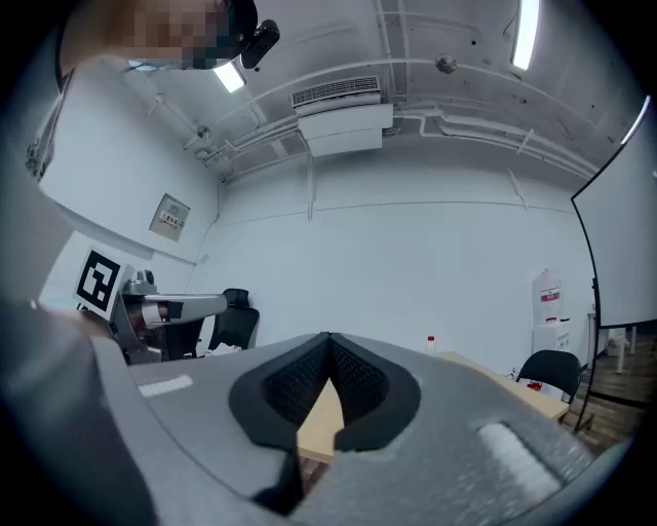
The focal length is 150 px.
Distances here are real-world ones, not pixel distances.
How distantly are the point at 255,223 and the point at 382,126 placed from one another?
175.4 centimetres

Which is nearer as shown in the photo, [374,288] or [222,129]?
[374,288]

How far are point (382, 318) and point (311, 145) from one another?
1.834 metres

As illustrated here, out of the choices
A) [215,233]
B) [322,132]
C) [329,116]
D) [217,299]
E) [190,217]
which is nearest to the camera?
[217,299]

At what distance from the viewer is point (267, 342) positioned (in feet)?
4.315

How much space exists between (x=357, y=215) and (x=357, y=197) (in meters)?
0.210

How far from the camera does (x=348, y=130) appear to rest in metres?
1.274

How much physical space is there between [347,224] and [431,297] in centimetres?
96.6

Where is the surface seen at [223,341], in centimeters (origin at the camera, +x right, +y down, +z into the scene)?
(-104.1, 80.4, 122.3)

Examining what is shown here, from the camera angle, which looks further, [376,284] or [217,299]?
[376,284]

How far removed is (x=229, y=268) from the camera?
169.3 cm

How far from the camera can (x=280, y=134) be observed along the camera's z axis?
4.820 ft

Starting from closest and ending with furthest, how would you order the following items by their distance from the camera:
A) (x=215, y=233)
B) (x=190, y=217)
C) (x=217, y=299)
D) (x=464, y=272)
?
(x=217, y=299), (x=464, y=272), (x=190, y=217), (x=215, y=233)

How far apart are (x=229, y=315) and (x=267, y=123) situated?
2.175 meters

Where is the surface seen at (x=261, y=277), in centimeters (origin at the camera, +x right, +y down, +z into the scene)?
(-72.3, 19.9, 153.0)

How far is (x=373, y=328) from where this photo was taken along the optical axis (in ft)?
3.720

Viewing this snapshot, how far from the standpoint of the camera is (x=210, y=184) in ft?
6.104

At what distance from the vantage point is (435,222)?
1.223 meters

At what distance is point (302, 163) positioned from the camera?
1.872m

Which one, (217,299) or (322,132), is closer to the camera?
(217,299)

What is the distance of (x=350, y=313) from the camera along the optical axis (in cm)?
121.1

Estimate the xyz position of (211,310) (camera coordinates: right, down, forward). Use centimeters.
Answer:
(-15.3, 6.7, 16.6)

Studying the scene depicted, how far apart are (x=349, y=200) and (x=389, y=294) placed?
97.6 cm
